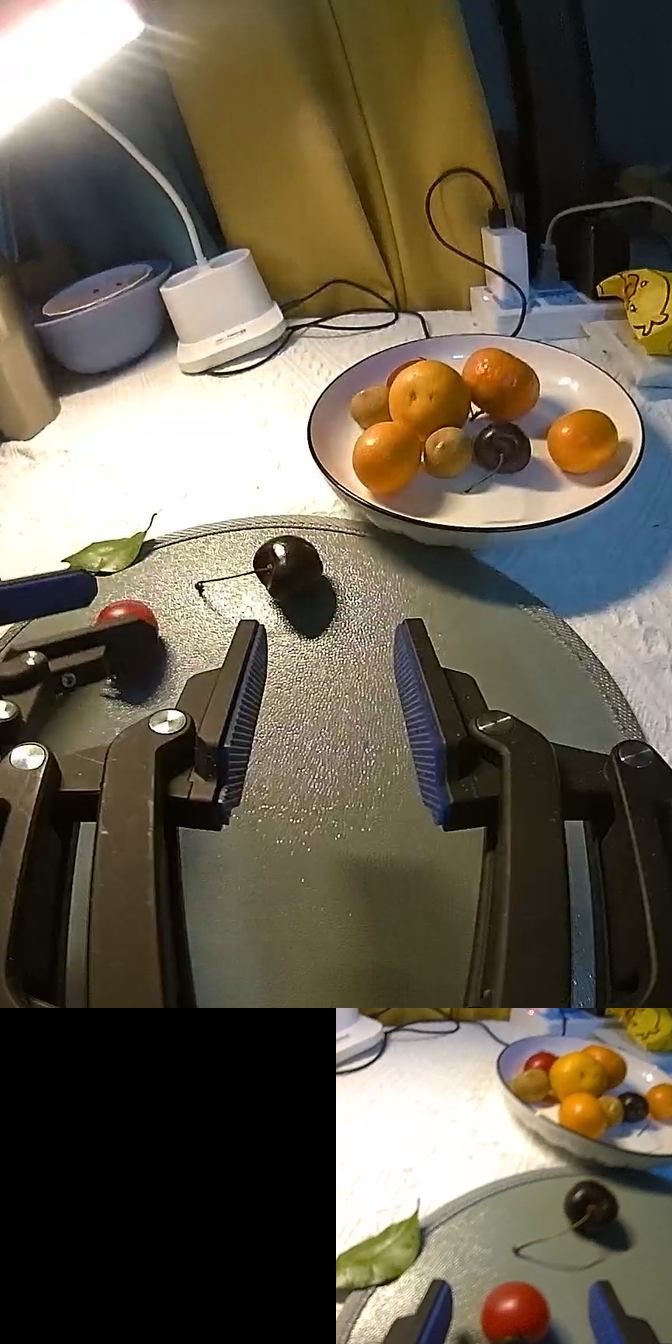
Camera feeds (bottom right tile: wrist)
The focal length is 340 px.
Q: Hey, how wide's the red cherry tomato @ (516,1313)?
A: 0.027 meters
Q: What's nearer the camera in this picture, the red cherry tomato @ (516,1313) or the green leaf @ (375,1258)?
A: The red cherry tomato
